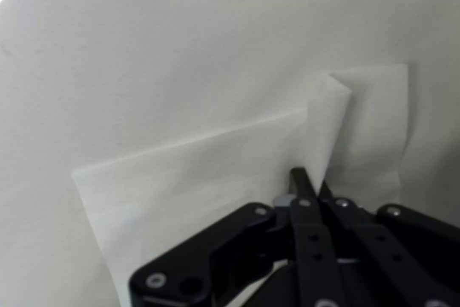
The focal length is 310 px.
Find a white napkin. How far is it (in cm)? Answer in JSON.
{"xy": [156, 193], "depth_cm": 16.8}
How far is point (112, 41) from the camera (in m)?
0.14
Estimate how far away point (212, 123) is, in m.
0.16
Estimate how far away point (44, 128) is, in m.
0.15
